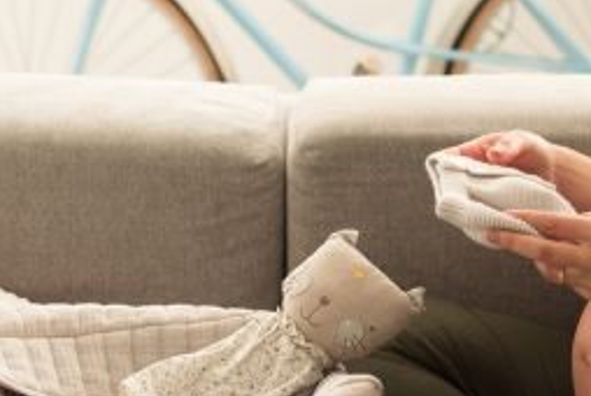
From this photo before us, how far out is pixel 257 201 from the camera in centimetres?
168

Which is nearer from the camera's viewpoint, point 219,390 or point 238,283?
point 219,390

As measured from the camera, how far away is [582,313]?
1.55 metres

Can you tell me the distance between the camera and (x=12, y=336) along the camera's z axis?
1423 millimetres

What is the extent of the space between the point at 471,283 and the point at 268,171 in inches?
8.9

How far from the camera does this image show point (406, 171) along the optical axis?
1.64 m

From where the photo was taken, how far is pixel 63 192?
5.50ft

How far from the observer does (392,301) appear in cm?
133

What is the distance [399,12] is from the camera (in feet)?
10.3

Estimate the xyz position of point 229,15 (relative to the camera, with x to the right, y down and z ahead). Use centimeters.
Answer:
(-12, -32, 304)

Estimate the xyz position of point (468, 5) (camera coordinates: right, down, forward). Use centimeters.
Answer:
(29, -33, 288)

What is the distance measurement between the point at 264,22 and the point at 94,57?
0.32 metres

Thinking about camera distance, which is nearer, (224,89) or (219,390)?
(219,390)

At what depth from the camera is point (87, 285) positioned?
66.4 inches

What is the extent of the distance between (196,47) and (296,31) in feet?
1.40

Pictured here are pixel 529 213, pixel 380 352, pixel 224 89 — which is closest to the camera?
pixel 529 213

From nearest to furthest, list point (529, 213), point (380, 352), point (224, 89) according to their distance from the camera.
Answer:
point (529, 213)
point (380, 352)
point (224, 89)

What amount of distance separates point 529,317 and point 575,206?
0.20 m

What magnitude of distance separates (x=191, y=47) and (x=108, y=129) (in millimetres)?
1123

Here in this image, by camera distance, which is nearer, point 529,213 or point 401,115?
point 529,213

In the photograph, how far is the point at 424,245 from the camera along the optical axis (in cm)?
164

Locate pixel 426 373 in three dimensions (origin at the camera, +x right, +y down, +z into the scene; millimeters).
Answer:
(112, 150, 1461)

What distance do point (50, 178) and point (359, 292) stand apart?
47 centimetres
